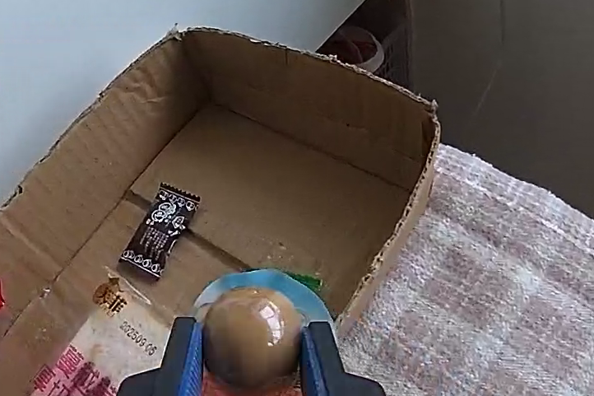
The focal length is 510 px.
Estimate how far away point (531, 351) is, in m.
0.198
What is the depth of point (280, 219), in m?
0.264
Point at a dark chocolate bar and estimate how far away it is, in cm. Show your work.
Pixel: (169, 212)
Edges: (139, 268), (181, 191)
Size in the image = √((181 - 139)² + (268 - 191)²) = 88 px
True size ≈ 4.9 cm
Depth = focal length · true size / size in the image = 510 · 4.9 / 88 = 28.4 cm
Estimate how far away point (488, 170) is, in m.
0.254
